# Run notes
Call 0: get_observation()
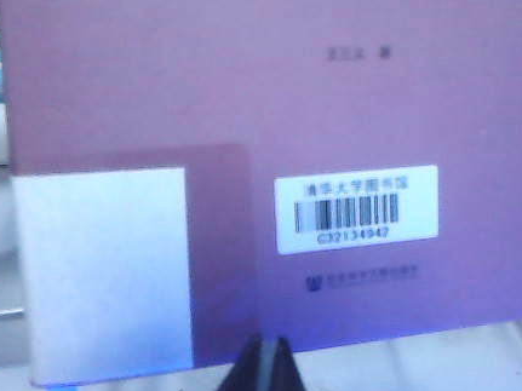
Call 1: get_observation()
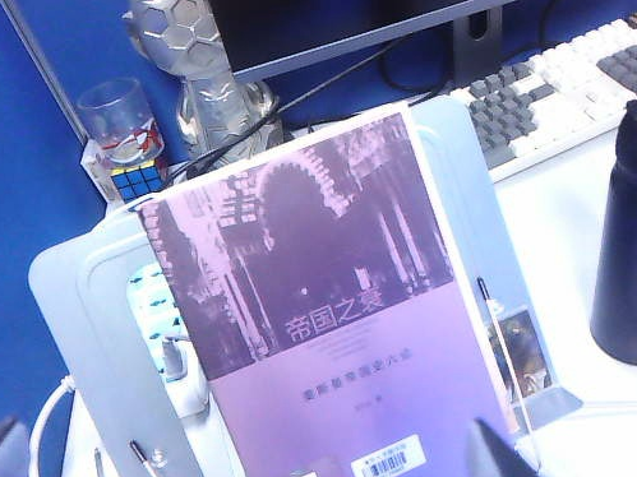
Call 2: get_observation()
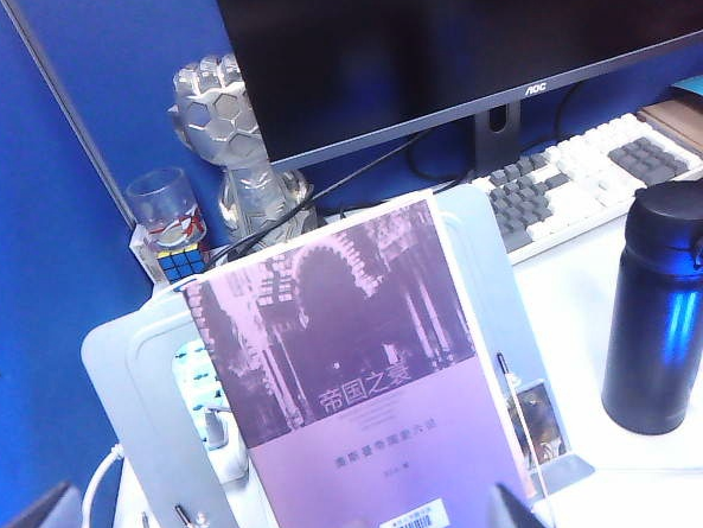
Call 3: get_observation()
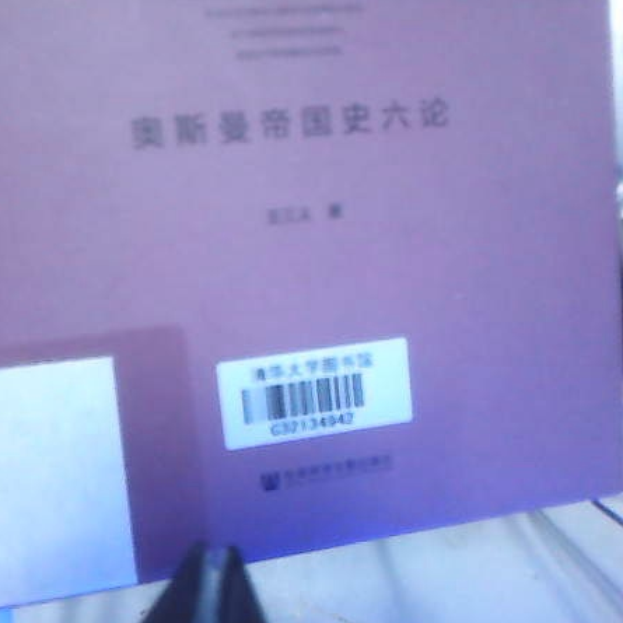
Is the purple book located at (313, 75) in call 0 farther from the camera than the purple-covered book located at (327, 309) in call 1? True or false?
False
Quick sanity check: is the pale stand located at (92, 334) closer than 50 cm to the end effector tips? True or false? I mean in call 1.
True
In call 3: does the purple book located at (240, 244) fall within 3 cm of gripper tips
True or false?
False
